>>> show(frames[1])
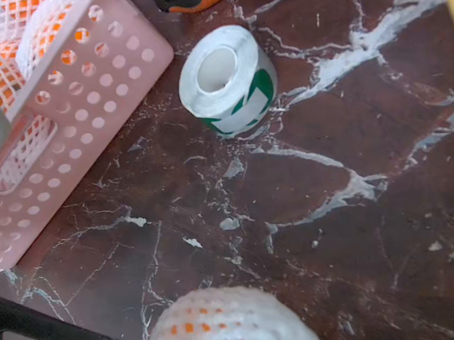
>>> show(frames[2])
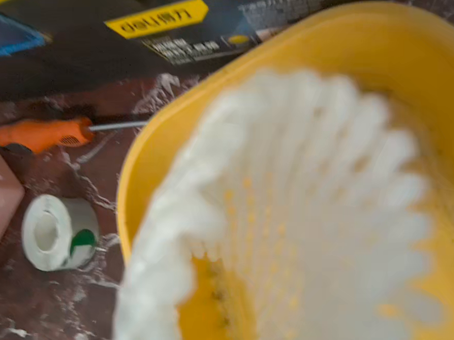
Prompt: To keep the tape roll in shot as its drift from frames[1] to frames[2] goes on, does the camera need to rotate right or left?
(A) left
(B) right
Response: A

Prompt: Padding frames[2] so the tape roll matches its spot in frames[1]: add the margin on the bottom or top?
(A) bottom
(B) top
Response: A

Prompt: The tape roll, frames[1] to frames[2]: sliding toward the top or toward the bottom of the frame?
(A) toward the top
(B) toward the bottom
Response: B

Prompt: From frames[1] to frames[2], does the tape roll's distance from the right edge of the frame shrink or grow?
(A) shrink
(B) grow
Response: B

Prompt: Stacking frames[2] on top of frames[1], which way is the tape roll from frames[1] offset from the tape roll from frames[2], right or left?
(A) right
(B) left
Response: A

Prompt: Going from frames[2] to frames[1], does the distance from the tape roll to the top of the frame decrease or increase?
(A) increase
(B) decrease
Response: B

